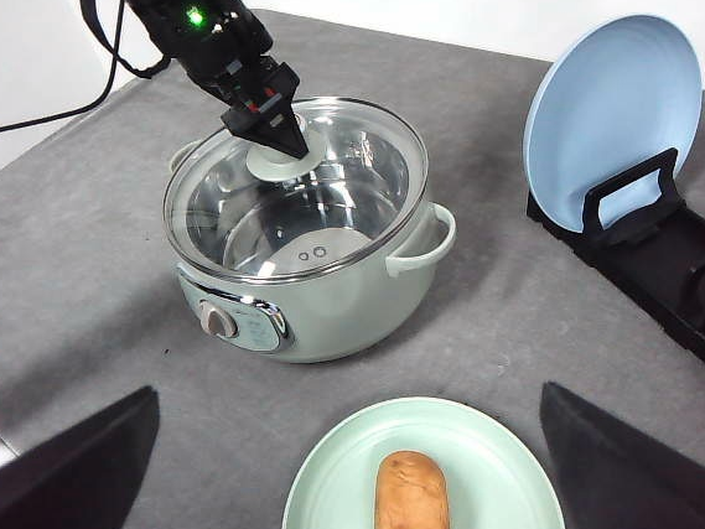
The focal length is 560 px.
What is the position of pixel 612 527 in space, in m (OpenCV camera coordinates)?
(0.044, 0.044, 0.095)

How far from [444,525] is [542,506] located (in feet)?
0.264

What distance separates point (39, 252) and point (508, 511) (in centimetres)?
61.0

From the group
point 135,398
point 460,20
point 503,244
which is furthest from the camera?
point 460,20

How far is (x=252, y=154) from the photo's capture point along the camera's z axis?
18.58 inches

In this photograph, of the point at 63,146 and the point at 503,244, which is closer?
the point at 503,244

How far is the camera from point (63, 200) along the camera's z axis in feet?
2.493

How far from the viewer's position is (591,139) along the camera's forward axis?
54.3cm

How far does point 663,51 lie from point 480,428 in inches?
14.90

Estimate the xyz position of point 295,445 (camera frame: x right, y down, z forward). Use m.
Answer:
(-0.049, 0.155, 0.479)

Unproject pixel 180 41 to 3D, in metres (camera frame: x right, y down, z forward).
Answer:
(-0.113, -0.146, 0.370)

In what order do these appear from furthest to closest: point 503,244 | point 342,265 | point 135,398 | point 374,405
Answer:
point 503,244 → point 374,405 → point 342,265 → point 135,398

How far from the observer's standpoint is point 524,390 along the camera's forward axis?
47.9 centimetres

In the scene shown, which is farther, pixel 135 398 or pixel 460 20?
pixel 460 20

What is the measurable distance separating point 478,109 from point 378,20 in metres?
0.293

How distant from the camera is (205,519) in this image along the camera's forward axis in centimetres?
45.0

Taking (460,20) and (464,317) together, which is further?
(460,20)

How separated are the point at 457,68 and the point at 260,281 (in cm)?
53.9

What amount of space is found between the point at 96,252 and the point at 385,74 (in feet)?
1.564

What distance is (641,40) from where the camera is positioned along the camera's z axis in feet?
1.659

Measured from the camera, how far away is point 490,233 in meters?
0.602

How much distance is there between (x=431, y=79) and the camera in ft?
2.666

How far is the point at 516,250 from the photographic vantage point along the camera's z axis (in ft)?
1.906
